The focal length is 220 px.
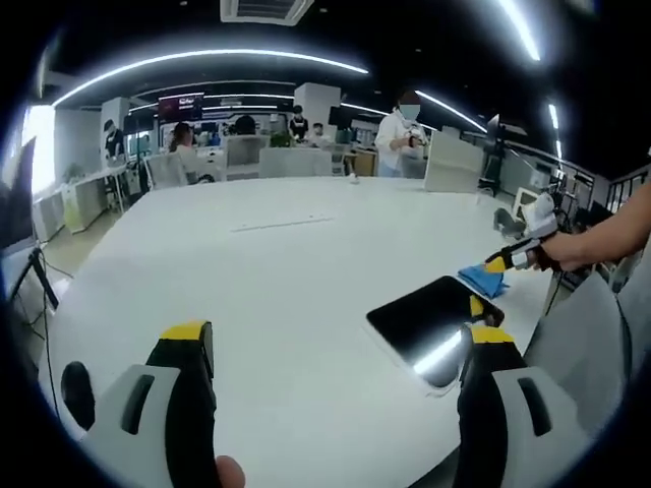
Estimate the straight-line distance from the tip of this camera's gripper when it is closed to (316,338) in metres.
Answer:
0.18

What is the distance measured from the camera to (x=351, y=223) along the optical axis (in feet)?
2.33

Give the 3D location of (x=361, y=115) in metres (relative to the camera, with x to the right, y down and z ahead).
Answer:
(0.759, -3.385, 4.869)

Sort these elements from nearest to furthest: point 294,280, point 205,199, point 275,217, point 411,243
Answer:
point 294,280, point 411,243, point 275,217, point 205,199

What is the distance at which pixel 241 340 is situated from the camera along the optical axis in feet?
0.86

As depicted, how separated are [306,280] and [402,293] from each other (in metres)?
0.18

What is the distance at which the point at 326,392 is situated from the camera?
0.20m

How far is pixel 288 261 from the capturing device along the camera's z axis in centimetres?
46.7

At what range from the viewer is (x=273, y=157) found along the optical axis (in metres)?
1.21

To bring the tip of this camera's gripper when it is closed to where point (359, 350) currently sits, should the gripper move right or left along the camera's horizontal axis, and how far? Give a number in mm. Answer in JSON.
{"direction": "right", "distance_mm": 39}

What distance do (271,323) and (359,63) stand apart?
4890 mm

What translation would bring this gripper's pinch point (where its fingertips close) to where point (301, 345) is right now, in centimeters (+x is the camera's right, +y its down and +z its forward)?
(-4.0, 8.6, 14.5)

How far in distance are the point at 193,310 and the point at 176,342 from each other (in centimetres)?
28.7

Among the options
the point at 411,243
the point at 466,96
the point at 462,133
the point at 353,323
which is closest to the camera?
the point at 353,323

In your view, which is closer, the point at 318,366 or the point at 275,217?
the point at 318,366

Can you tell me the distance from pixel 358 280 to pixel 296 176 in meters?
1.06

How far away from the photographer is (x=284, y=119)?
4809mm

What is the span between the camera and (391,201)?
101.4 centimetres

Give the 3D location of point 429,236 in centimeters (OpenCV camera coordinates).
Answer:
(32.0, -2.9, 66.1)

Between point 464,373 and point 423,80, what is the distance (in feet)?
17.47

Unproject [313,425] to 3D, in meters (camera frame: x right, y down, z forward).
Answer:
(-0.020, 0.188, 0.166)

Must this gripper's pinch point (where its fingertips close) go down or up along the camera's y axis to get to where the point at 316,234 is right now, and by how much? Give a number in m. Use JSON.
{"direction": "up", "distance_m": 0.081}

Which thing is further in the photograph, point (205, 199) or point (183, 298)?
point (205, 199)

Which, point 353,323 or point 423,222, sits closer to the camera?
point 353,323

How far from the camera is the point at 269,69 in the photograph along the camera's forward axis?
350.6 cm

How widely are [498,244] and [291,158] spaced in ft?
3.96

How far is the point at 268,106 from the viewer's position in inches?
176.27
